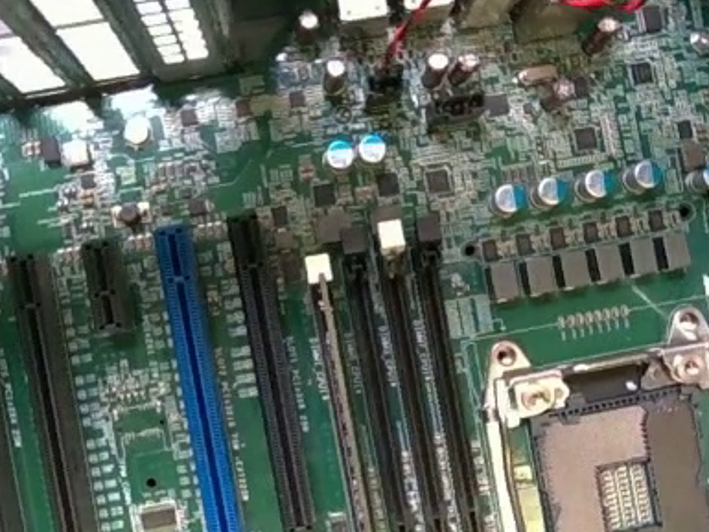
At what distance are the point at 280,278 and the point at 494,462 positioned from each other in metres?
0.082

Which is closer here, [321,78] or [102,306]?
[102,306]

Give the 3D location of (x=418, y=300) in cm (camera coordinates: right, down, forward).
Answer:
(1.9, 1.0, 21.1)

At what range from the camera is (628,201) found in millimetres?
219

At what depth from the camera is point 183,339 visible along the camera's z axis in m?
0.195

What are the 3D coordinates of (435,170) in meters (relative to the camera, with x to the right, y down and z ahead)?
(0.024, -0.028, 0.215)

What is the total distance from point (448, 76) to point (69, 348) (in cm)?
13.5

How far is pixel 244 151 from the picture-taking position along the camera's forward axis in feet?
0.695

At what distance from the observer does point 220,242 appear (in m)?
0.209

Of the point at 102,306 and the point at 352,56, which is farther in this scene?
the point at 352,56

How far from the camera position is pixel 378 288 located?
0.210m

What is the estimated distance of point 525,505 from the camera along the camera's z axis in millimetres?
208

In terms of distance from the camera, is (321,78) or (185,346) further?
(321,78)

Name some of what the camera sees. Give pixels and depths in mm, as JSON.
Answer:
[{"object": "open CPU socket", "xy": [630, 494], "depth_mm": 212}, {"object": "ram", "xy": [347, 426], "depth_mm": 206}]

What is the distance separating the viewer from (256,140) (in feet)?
0.697

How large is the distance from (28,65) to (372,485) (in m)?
0.146

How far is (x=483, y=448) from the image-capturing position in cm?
20.9
